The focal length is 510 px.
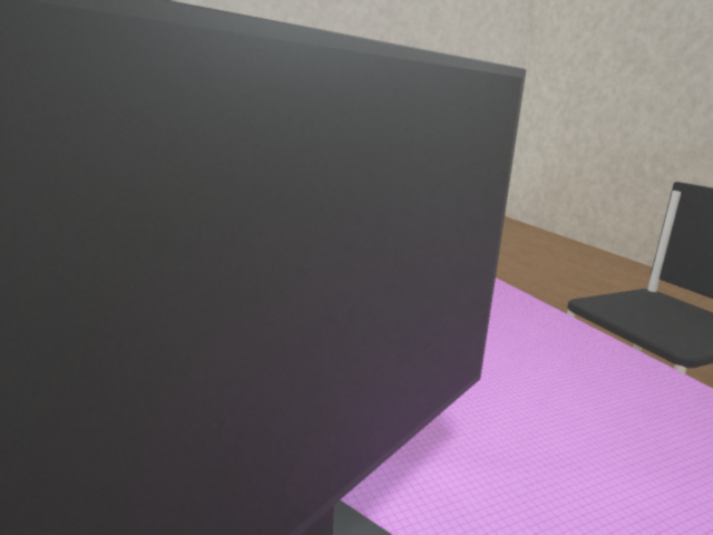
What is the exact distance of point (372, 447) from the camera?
457 mm

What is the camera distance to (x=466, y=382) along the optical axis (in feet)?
1.967

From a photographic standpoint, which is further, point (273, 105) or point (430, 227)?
point (430, 227)

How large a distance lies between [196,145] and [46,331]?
0.105 meters

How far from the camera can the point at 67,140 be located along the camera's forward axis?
0.656 feet

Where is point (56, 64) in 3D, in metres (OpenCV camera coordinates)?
(-0.112, -0.076, 0.190)

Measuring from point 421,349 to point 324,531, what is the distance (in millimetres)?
182

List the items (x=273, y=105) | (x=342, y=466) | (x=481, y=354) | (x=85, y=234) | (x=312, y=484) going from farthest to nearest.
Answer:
(x=481, y=354), (x=342, y=466), (x=312, y=484), (x=273, y=105), (x=85, y=234)

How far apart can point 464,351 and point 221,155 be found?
0.396 metres

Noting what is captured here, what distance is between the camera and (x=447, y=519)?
56.3 cm

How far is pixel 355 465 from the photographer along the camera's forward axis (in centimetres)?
44.1

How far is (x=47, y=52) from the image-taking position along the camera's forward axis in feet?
0.615

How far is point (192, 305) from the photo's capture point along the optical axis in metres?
0.265

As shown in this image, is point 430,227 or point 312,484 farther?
point 430,227

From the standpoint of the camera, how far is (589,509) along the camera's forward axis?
588 mm

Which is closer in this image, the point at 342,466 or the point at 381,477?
the point at 342,466

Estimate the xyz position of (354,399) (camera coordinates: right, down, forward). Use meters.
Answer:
(-0.001, 0.107, 0.414)

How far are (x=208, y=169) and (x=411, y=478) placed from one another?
1.636 ft

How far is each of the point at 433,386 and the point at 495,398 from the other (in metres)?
0.314

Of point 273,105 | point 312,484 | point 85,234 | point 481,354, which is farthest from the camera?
point 481,354

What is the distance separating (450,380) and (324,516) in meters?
0.200

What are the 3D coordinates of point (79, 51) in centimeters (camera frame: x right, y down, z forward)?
(-10.6, -8.3, 19.6)

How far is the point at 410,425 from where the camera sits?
50.8cm
